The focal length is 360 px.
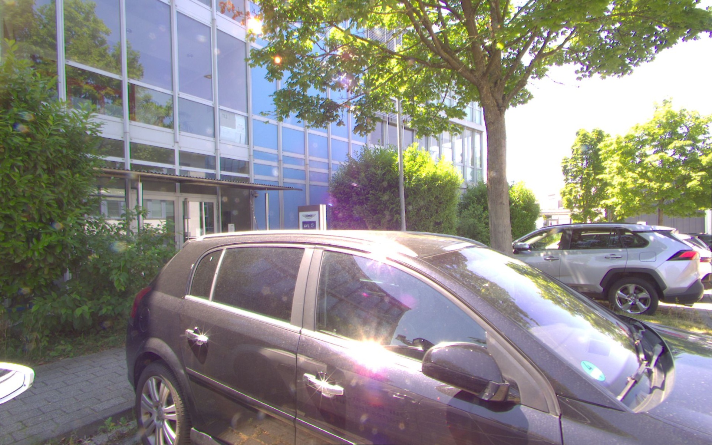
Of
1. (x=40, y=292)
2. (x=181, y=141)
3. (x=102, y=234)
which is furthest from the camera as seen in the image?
(x=181, y=141)

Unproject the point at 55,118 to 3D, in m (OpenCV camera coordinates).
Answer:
(-3.39, -1.20, 4.10)

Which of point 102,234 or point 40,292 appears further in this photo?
point 102,234

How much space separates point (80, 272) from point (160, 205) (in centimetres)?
869

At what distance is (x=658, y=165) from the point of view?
1929 cm

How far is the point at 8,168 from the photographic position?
12.2 feet

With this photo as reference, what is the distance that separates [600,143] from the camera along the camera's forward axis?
82.5 ft

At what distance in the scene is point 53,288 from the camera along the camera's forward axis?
4868 mm

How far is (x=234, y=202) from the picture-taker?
1205 centimetres

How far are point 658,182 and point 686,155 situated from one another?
6.47 ft

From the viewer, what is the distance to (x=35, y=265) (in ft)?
14.1

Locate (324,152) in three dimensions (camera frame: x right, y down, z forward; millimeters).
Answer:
(-1244, -2862, 14104)

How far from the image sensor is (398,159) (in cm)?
1091

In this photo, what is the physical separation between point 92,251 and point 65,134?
5.30ft

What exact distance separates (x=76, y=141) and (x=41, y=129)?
0.58 m

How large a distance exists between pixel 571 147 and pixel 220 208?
2533 cm

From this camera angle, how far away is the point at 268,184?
39.5ft

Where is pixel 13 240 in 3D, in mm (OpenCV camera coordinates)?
(-3667, 119, 3894)

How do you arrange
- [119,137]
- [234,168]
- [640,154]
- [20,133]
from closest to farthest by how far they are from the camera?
1. [20,133]
2. [119,137]
3. [234,168]
4. [640,154]

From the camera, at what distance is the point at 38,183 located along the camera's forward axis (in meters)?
4.15

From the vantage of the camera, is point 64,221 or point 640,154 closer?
point 64,221

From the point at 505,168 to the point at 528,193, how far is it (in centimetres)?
1394

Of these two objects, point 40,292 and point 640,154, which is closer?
point 40,292
